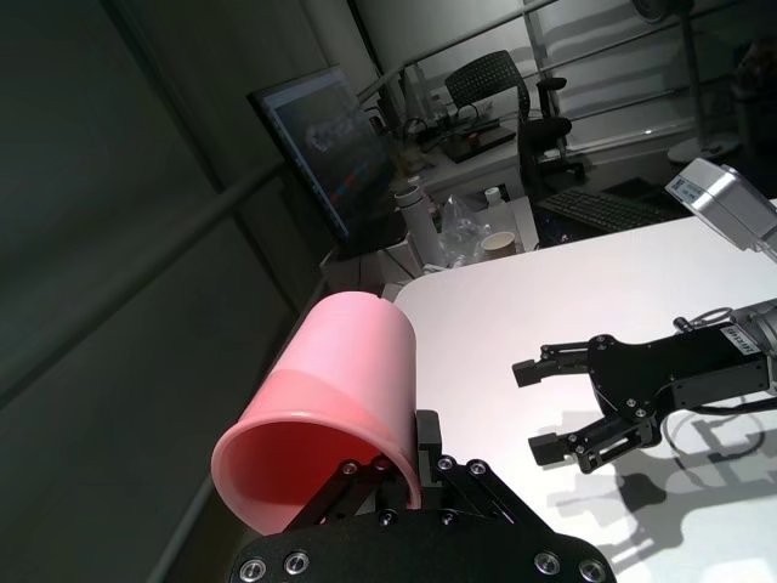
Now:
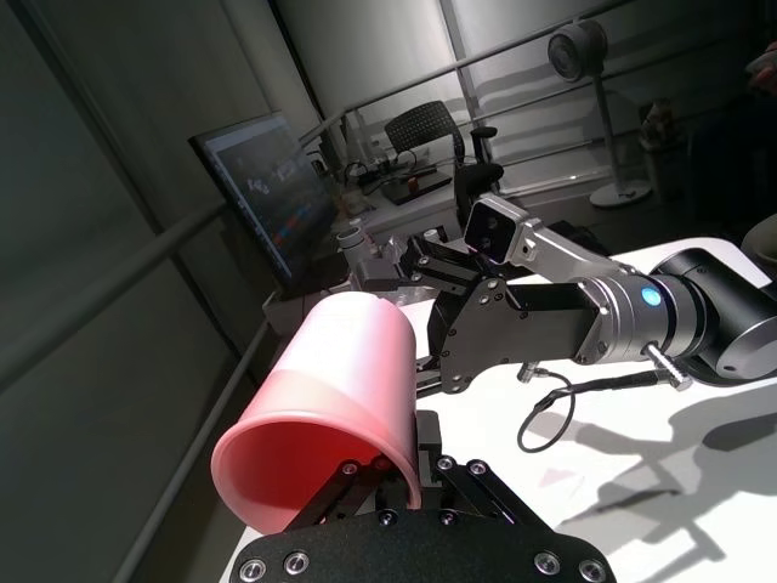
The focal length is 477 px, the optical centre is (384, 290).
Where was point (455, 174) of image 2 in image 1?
[519, 129]
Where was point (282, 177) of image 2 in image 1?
[339, 135]
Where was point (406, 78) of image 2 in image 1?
[468, 27]
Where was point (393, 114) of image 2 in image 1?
[454, 67]
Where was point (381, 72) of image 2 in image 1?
[443, 21]
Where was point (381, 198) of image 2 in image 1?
[441, 155]
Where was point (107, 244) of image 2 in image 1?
[172, 203]
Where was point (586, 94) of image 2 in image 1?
[671, 36]
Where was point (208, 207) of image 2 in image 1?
[266, 165]
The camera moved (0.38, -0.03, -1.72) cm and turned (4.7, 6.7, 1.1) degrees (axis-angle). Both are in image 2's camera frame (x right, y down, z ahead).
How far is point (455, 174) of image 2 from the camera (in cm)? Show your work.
In image 1: (519, 129)
Lens distortion: small
Without the rotation = (519, 129) rotated by (-4.7, -6.7, -1.1) degrees = (455, 173)
Parallax in y = 173 − 174 = -1 px, too small to triangulate
Depth ≈ 181.1 cm
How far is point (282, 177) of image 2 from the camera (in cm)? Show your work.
In image 1: (339, 135)
Lens distortion: small
Without the rotation = (339, 135) rotated by (-4.7, -6.7, -1.1) degrees = (281, 176)
Parallax in x = 281 − 282 = -1 px, too small to triangulate
Depth ≈ 126.8 cm
